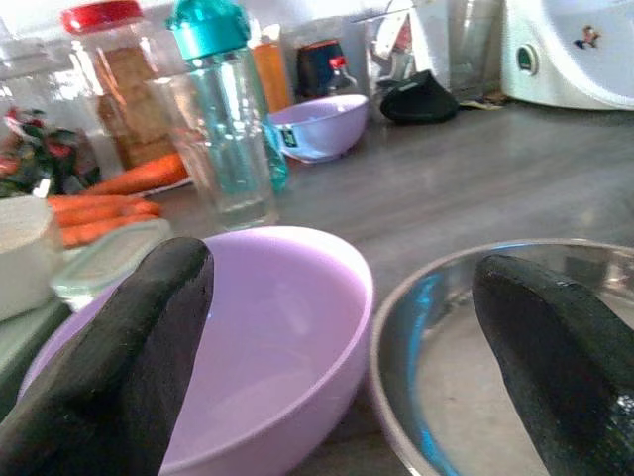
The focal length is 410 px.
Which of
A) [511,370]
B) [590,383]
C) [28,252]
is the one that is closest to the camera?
[590,383]

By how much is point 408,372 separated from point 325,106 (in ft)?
1.54

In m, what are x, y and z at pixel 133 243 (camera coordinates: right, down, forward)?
(-0.146, 0.004, 0.314)

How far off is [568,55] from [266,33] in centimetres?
40.0

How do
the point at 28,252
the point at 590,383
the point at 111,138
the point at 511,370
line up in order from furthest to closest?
1. the point at 111,138
2. the point at 28,252
3. the point at 511,370
4. the point at 590,383

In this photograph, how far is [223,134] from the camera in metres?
0.34

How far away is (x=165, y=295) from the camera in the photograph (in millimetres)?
72

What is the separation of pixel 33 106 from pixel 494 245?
2.306ft

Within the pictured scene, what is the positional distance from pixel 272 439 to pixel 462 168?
359mm

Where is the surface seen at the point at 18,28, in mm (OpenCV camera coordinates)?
(-470, -325, 628)

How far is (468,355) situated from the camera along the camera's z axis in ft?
0.62

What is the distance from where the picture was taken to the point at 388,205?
373 mm

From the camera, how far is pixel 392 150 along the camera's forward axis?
1.691 feet

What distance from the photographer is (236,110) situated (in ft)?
1.12

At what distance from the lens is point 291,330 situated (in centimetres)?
20.6

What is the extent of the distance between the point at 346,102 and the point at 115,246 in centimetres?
37.0

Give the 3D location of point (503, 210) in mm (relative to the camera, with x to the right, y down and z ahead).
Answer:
(144, -21, 319)

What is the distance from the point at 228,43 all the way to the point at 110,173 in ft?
1.16

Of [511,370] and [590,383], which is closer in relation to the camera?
[590,383]

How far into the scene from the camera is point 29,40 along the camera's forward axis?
597 mm

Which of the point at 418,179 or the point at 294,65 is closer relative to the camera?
the point at 418,179

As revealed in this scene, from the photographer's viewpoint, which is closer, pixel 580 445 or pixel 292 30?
pixel 580 445

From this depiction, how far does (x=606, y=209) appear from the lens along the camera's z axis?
0.29 metres
